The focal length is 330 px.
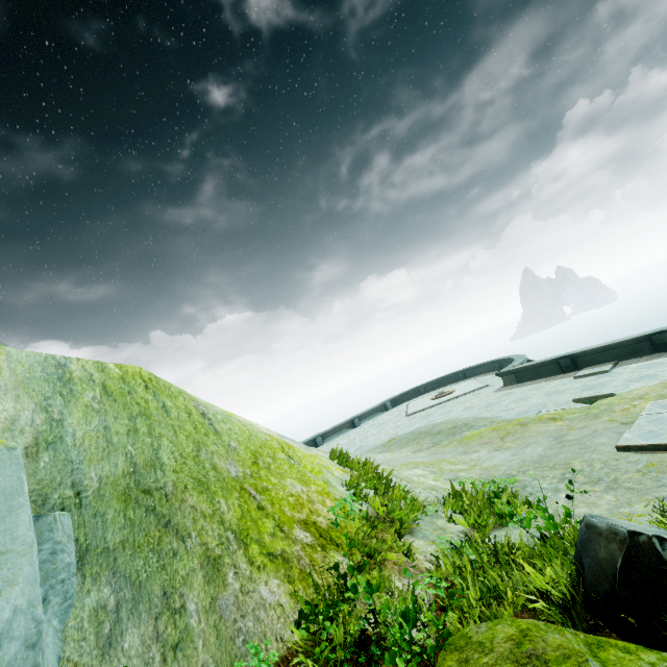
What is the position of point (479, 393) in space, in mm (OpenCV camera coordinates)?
(8912, 3647, 20297)

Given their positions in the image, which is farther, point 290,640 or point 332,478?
point 332,478

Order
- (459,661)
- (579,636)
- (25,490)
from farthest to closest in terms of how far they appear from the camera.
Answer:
1. (25,490)
2. (459,661)
3. (579,636)

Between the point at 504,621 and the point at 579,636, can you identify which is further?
the point at 504,621

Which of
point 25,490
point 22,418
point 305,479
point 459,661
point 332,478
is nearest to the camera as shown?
point 459,661

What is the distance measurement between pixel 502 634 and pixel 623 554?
2.99ft

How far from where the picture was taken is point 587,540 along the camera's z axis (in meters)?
2.38

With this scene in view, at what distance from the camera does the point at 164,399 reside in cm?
487

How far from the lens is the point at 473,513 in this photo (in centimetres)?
504

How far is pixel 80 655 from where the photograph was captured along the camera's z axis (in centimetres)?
274

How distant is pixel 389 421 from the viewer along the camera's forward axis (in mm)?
23500

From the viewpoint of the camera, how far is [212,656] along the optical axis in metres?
2.89

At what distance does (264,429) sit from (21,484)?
406 centimetres

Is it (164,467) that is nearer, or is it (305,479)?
(164,467)

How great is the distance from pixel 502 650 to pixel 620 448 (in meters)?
5.97

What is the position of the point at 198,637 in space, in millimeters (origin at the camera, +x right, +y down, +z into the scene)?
(-1205, 2711, 2977)

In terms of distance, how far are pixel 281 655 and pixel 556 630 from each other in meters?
2.31

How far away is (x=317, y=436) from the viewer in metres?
25.2

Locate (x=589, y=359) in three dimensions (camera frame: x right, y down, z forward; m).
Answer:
(12.01, 1.20, 15.66)

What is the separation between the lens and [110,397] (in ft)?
14.8

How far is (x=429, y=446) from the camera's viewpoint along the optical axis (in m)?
11.7

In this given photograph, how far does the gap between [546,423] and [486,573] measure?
7228mm

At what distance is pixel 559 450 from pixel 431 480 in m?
2.84
